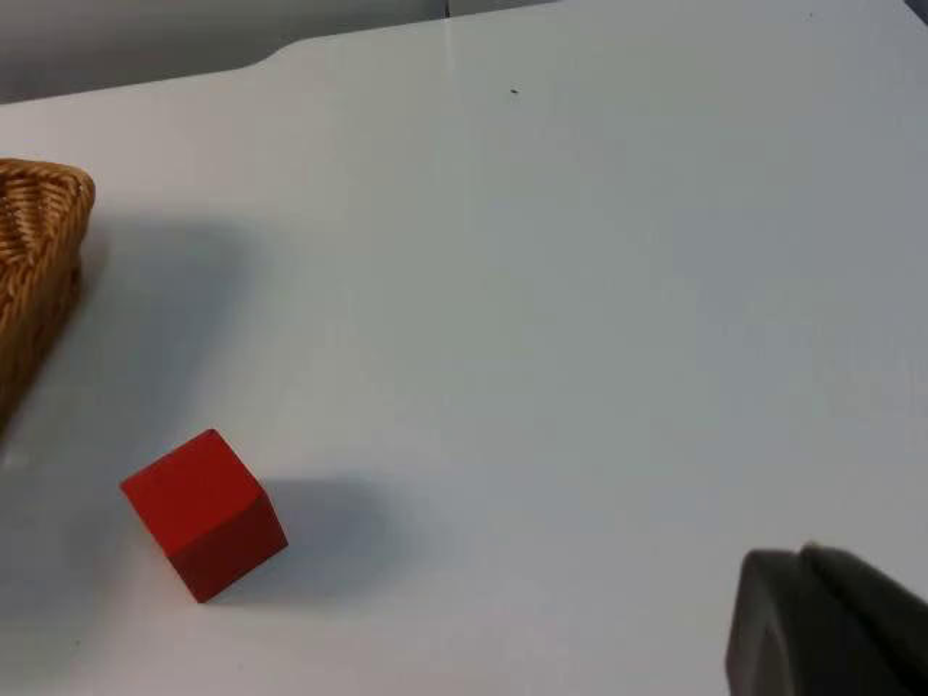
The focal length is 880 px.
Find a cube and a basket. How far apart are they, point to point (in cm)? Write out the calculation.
Cube: at (205, 511), depth ≈ 39.5 cm
Basket: at (36, 247), depth ≈ 54.0 cm
Offset in the image plane ≈ 19.9 cm
Depth offset = 54.0 - 39.5 = 14.5 cm
Distance = √(offset in the image plane² + depth offset²) = √(19.9² + 14.5²) = 24.6 cm
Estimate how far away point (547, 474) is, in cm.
45.7
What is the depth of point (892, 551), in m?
0.419
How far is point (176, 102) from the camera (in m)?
0.689
